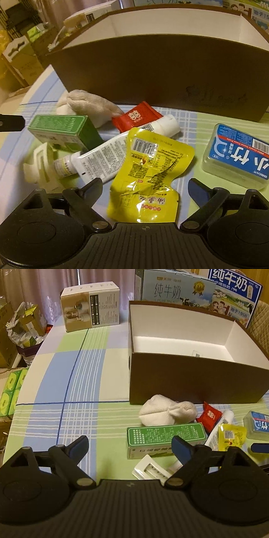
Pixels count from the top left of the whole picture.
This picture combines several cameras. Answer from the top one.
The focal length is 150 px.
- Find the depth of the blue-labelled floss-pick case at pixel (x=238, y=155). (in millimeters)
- approx. 135 mm
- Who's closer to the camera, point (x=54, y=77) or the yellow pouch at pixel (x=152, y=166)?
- the yellow pouch at pixel (x=152, y=166)
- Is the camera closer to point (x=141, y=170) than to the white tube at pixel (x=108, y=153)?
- yes
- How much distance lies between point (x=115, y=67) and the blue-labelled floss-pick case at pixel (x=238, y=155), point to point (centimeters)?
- approx. 18.5 cm
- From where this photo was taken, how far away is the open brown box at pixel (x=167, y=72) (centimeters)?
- approx. 17.7 cm
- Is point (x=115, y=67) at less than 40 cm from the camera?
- yes
